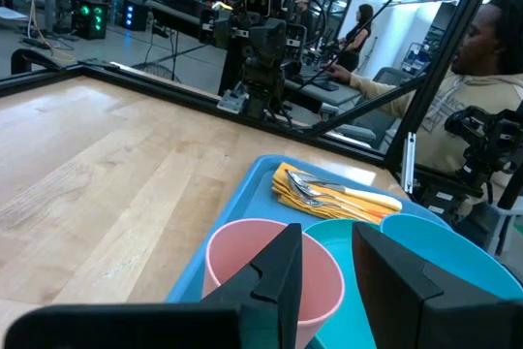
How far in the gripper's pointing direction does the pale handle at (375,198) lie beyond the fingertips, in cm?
37.8 centimeters

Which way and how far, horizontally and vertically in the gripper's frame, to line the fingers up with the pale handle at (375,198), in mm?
121 millimeters to the right; 152 millimeters down

